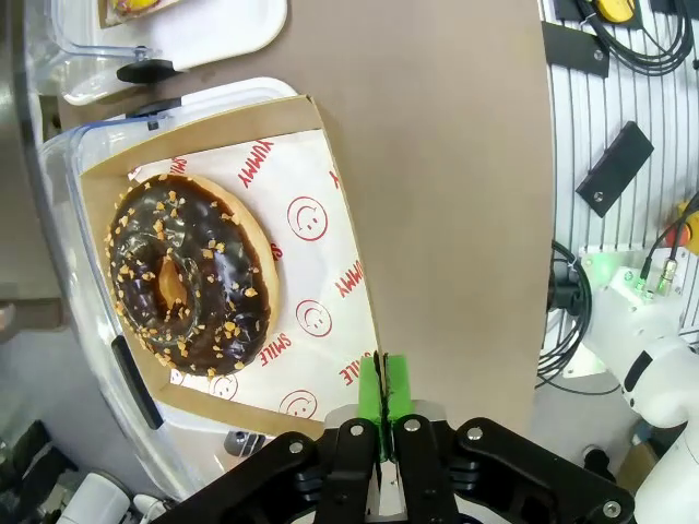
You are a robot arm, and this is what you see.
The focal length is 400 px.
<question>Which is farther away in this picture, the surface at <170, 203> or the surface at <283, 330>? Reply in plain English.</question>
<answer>As for the surface at <170, 203> and the surface at <283, 330>, the farther away is the surface at <283, 330>.</answer>
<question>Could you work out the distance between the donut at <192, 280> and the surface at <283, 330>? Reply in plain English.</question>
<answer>The actual distance between the donut at <192, 280> and the surface at <283, 330> is close to 4.8 cm.</answer>
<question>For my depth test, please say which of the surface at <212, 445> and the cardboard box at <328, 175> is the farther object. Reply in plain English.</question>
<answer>Between the surface at <212, 445> and the cardboard box at <328, 175>, the more distant from the lens is the surface at <212, 445>.</answer>
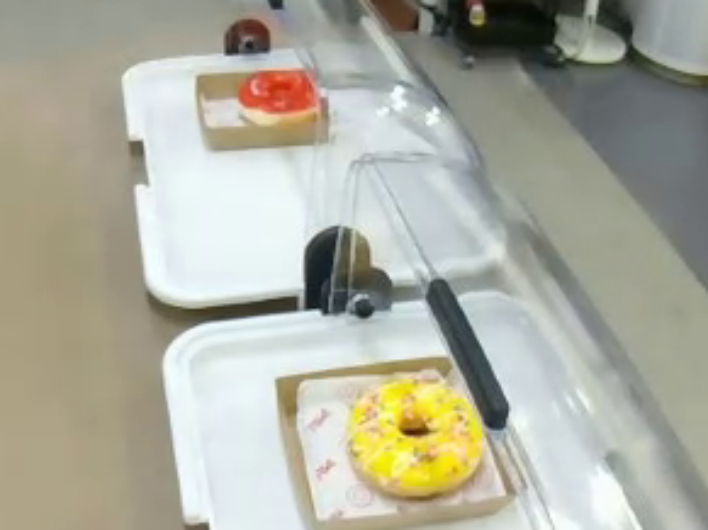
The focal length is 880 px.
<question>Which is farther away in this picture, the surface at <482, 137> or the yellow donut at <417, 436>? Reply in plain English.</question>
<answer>As for the surface at <482, 137> and the yellow donut at <417, 436>, the farther away is the surface at <482, 137>.</answer>
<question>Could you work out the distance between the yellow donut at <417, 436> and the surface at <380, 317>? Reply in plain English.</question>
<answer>The actual distance between the yellow donut at <417, 436> and the surface at <380, 317> is close to 12.2 cm.</answer>
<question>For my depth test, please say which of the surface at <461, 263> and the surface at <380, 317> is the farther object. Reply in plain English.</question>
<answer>Between the surface at <461, 263> and the surface at <380, 317>, the more distant from the lens is the surface at <380, 317>.</answer>
